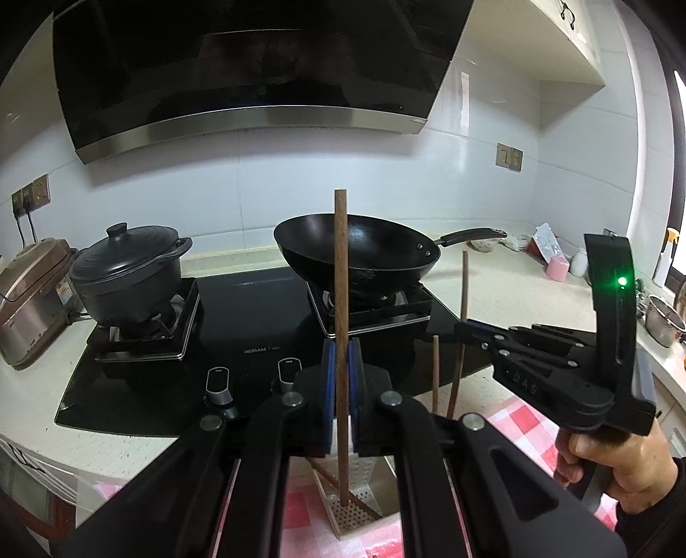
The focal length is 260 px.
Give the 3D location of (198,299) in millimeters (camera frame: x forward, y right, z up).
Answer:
(530, -320, -38)

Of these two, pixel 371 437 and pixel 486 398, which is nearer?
pixel 371 437

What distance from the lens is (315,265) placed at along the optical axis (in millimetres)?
373

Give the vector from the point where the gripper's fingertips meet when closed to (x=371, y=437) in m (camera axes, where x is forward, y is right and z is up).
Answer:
(-0.063, 0.009, -0.010)

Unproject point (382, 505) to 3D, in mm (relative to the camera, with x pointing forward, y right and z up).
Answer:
(248, 52, -286)

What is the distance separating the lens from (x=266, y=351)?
416 mm

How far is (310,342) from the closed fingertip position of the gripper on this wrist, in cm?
32.3

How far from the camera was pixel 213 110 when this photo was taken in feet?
1.393

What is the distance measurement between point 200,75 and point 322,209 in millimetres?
490

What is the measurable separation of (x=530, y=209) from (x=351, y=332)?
3.654ft

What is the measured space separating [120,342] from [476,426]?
0.515m

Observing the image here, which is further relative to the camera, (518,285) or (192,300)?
(518,285)

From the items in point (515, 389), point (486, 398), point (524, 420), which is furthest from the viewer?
point (524, 420)

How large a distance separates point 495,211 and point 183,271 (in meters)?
1.136

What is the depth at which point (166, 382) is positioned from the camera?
32.8 cm

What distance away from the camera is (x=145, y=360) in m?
0.355

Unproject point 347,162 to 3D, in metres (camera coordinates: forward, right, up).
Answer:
(0.683, 0.015, 0.335)

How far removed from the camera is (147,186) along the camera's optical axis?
53.4 cm

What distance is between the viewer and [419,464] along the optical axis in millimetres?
51

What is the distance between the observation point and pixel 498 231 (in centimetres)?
52.4

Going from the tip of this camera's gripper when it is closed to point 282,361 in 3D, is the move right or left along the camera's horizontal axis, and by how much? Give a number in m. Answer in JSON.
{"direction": "left", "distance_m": 0.082}

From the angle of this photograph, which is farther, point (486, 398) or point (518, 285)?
point (518, 285)

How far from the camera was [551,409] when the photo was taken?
0.096 metres

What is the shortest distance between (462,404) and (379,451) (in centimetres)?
33.6

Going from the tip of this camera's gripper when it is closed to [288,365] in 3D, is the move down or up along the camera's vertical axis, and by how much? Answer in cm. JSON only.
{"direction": "down", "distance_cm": 7.9}

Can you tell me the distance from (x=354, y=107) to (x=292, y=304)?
46.6 cm

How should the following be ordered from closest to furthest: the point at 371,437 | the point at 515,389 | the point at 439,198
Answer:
1. the point at 371,437
2. the point at 515,389
3. the point at 439,198
